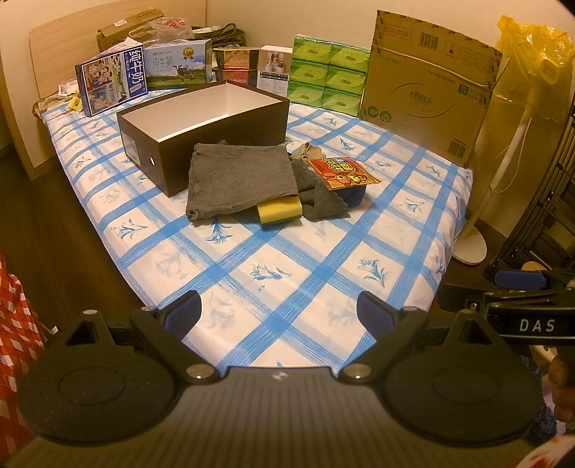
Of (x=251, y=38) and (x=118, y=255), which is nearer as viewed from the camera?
(x=118, y=255)

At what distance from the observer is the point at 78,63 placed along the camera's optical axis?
3.397 ft

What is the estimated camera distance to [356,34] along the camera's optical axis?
110.2 cm

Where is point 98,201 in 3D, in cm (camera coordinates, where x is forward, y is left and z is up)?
(46.2, 37.3, 5.5)

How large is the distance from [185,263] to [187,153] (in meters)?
0.21

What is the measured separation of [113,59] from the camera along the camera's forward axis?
71.9cm

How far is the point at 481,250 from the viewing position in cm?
105.2

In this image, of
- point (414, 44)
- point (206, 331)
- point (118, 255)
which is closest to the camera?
point (206, 331)

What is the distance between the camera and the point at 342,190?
1.528 feet

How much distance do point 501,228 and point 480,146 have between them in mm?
498

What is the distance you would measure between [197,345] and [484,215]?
1500 millimetres

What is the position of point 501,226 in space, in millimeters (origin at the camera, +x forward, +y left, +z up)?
(1097, -1224, 11)

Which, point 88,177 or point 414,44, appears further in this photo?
point 414,44

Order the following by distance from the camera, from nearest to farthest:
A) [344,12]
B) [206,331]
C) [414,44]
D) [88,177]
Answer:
[206,331] < [88,177] < [414,44] < [344,12]

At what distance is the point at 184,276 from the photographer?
369 mm

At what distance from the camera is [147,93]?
0.94 meters

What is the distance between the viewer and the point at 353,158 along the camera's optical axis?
2.108 ft

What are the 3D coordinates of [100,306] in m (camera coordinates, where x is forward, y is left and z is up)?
(0.825, 0.682, -0.296)

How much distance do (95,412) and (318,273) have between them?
1.221ft

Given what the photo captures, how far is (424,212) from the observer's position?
1.685 ft

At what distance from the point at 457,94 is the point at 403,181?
1.128 ft

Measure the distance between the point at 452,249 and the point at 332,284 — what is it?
343 millimetres

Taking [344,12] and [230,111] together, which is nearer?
[230,111]
